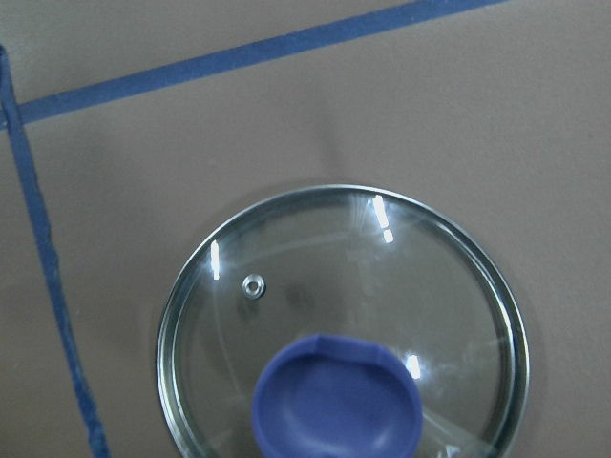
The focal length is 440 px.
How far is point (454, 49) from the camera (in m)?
0.204
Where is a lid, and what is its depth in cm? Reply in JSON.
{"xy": [357, 262], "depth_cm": 21.2}
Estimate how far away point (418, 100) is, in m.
0.206
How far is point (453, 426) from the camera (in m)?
0.214
